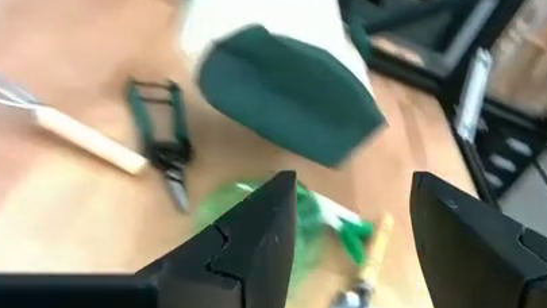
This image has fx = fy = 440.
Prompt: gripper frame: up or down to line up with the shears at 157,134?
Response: down

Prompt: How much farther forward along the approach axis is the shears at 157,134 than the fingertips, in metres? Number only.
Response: 0.289

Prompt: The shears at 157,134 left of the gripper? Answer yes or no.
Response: Yes

